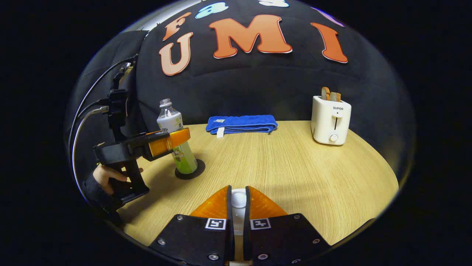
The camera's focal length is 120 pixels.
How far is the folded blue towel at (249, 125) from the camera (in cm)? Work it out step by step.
Physical span ≈ 34.8 cm
Edge pixels: (205, 127), (277, 124)
Span in the image = √((277 - 205)² + (127 - 124)²) = 72 px
Depth = focal length × physical span / span in the image = 120 × 34.8 / 72 = 58.0 cm
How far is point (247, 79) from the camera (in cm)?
50.2
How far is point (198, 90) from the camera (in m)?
0.586
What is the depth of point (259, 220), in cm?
6.8
